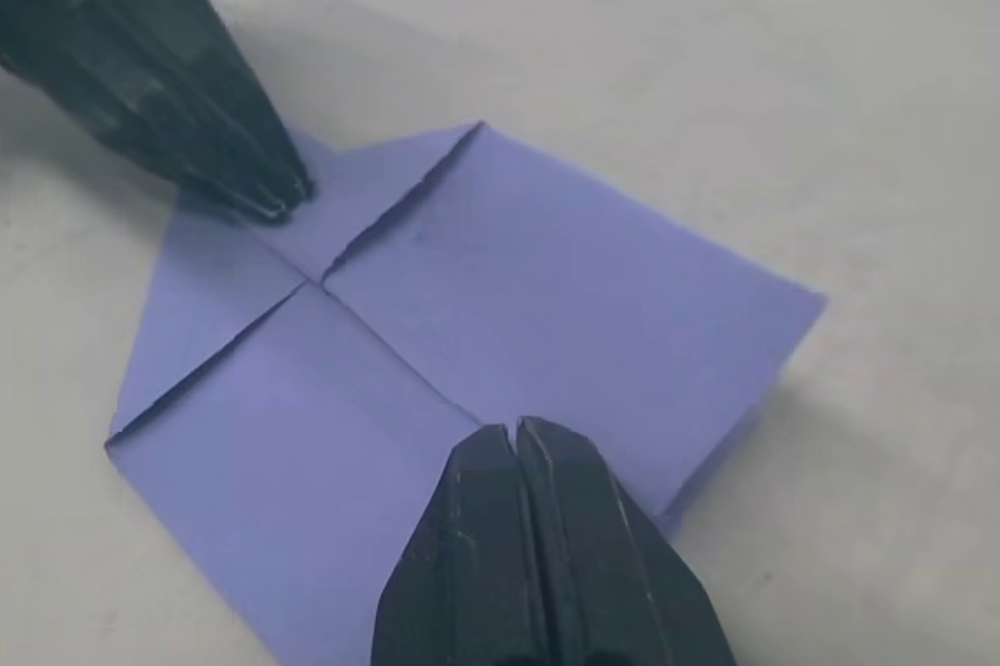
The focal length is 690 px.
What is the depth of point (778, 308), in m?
0.107
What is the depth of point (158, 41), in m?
0.130
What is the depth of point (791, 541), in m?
0.097
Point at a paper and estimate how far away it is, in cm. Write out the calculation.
Position in the image: (464, 284)
Edges: (193, 556), (630, 201)
Apparent size = √((630 − 193)² + (556 − 201)²) = 563 px
Real size ≈ 9.6 cm
Depth = focal length × real size / apparent size = 690 × 9.6 / 563 = 11.8 cm
